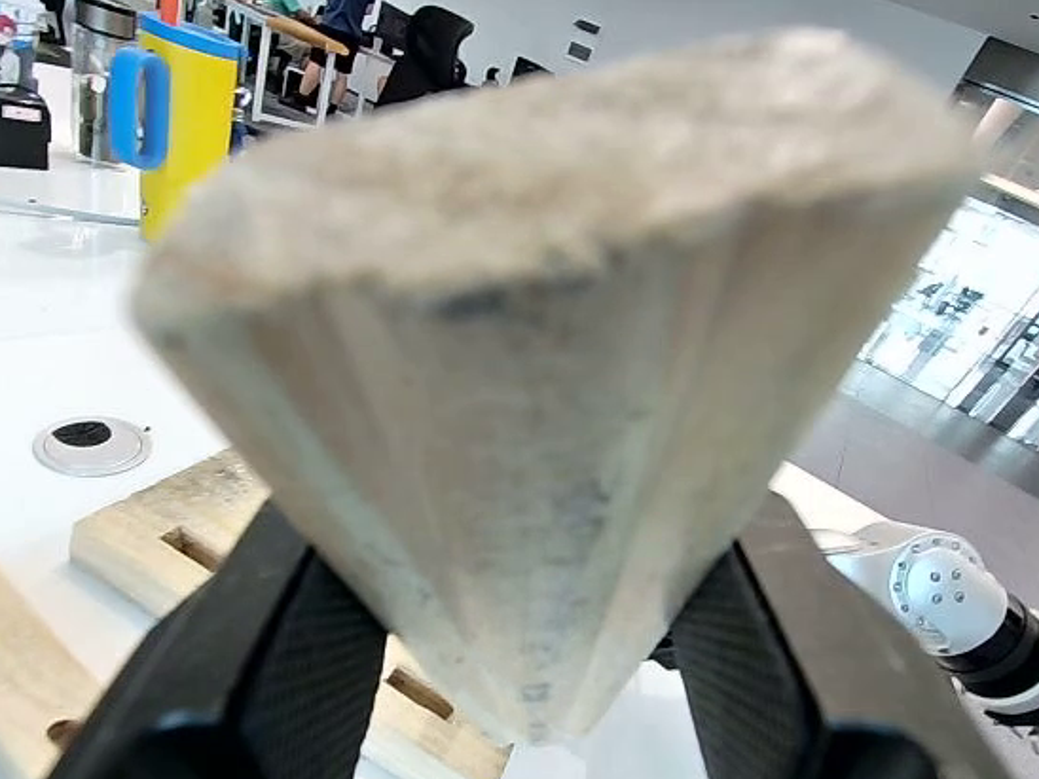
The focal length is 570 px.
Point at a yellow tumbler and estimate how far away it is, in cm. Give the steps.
Position in the image: (182, 63)
Edges: (108, 121), (230, 137)
Span in pixels = sqrt((230 - 108)**2 + (137 - 121)**2) = 123 px
Actual span ~ 11.1 cm
Depth = focal length * actual span / span in pixels = 570 * 11.1 / 123 = 51.4 cm
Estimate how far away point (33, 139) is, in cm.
64.1
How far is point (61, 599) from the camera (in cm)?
27.2
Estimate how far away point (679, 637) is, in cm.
8.3
